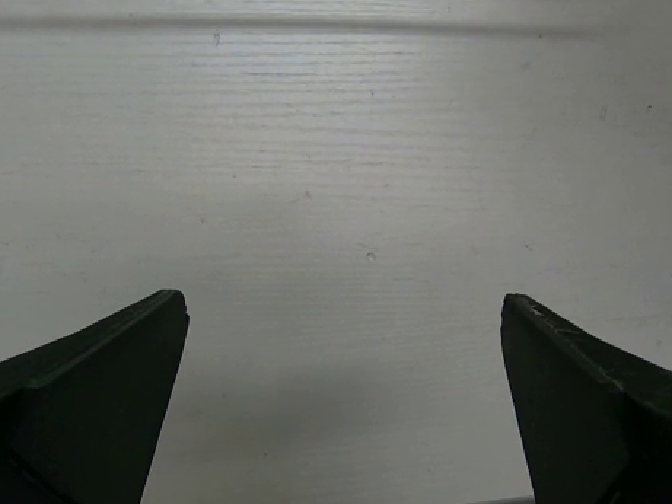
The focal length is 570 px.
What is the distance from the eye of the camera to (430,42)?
27.4cm

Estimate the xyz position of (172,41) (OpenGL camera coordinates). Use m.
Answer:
(-0.074, 0.095, -0.260)

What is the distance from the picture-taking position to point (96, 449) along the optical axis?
0.341 feet

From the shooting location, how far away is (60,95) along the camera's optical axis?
256 millimetres

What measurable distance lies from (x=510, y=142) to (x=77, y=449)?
0.244 meters

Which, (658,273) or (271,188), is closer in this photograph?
(271,188)

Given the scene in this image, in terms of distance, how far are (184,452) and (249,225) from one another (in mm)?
112

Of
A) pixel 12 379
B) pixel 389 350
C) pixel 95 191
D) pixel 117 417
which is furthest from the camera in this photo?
pixel 389 350

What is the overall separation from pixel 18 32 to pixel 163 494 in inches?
8.65

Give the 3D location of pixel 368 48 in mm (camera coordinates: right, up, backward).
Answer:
(15, 97, -271)

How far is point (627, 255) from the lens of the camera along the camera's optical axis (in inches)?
11.66

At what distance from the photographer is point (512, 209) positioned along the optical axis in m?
0.286

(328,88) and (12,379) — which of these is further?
(328,88)

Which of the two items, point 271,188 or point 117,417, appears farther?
point 271,188

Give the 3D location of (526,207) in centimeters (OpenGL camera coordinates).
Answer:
(9.7, 2.3, -28.7)

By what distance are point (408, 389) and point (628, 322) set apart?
125 mm

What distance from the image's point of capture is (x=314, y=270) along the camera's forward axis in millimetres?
276

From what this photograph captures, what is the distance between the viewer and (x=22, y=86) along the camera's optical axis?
253 mm

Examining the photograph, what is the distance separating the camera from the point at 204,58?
0.859 ft

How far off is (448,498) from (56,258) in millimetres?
224

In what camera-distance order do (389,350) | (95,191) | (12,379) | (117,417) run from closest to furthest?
(12,379), (117,417), (95,191), (389,350)

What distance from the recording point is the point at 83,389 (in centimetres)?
9.9

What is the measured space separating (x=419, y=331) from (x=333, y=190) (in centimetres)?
8.2
